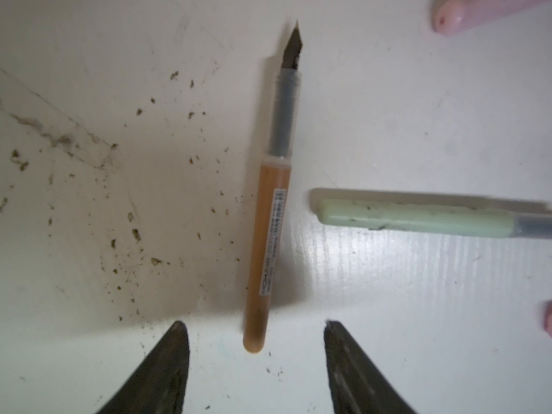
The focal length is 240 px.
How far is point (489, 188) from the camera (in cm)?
10.2
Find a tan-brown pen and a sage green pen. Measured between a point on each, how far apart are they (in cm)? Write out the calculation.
Tan-brown pen: pixel (276, 166), depth ≈ 8.8 cm
Sage green pen: pixel (374, 215), depth ≈ 9.4 cm
Gap in the image plane ≈ 4.3 cm
Depth gap = 9.4 - 8.8 = 0.6 cm
Straight-line distance = √(gap in the image plane² + depth gap²) = √(4.3² + 0.6²) = 4.3 cm
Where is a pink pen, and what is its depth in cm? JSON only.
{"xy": [490, 3], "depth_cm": 8.2}
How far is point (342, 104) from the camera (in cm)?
9.1
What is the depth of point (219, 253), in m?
0.105
